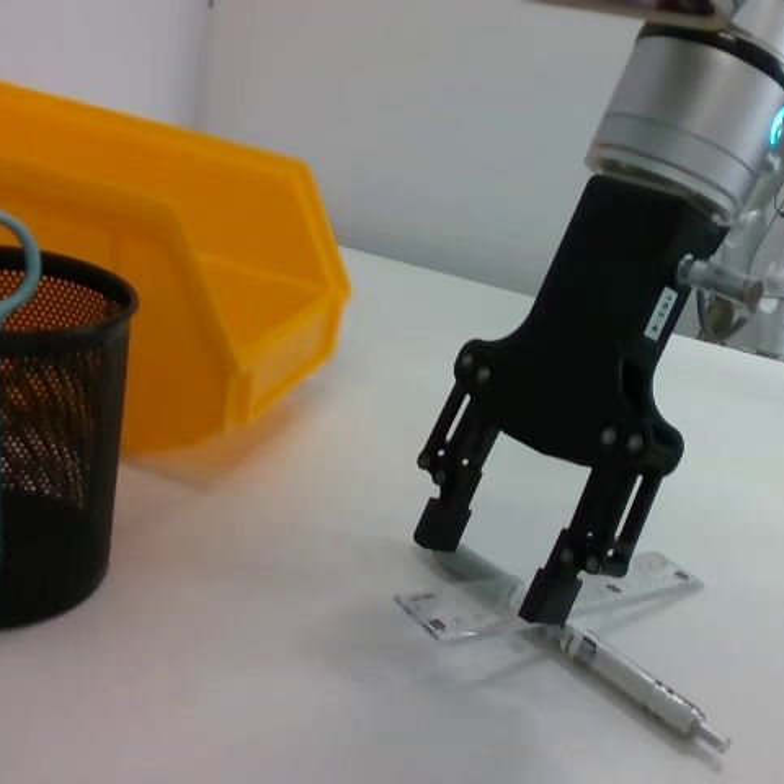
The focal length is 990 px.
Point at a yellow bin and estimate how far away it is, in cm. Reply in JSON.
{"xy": [214, 227], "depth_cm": 53.2}
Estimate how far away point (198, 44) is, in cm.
84.8
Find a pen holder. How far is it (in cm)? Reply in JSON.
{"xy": [44, 376], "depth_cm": 29.6}
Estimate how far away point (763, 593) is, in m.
0.453
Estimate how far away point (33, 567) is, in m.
0.320
